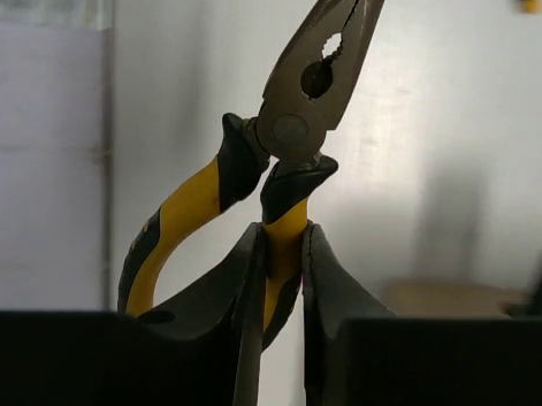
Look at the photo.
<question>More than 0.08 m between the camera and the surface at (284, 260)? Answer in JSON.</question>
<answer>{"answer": true}</answer>
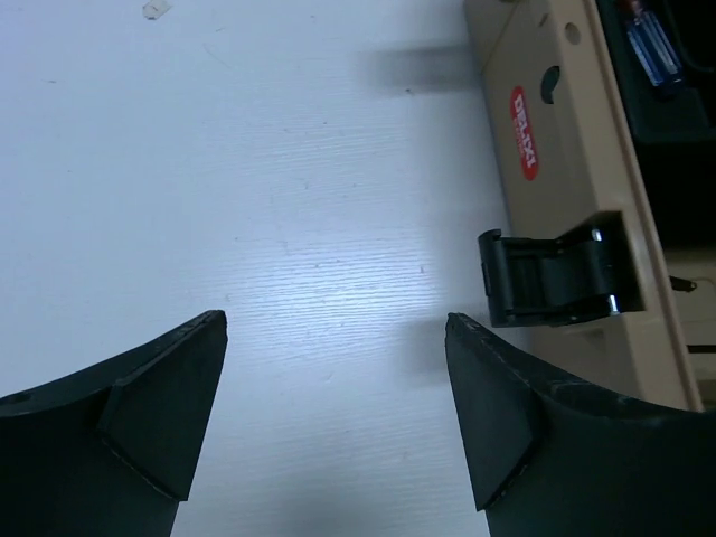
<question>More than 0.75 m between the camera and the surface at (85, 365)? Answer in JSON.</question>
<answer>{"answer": false}</answer>
